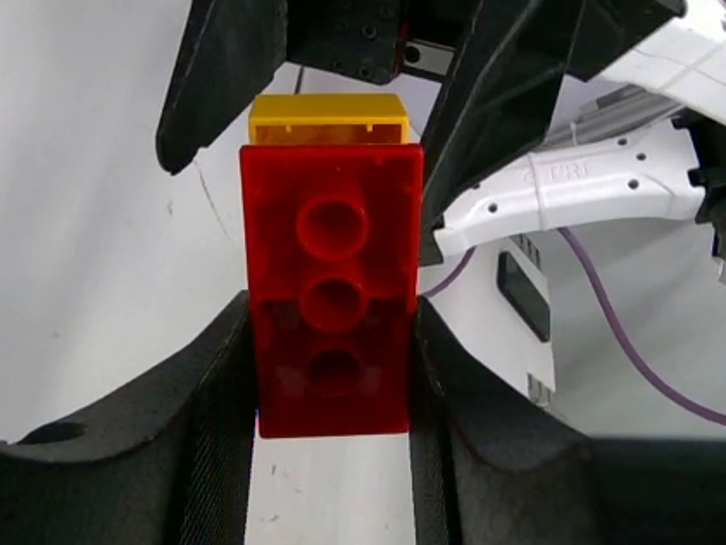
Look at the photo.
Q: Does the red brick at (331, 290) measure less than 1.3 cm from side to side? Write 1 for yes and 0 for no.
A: 0
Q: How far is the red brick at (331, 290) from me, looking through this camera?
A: 12.5 cm
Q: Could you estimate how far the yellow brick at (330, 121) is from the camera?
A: 12.0 cm
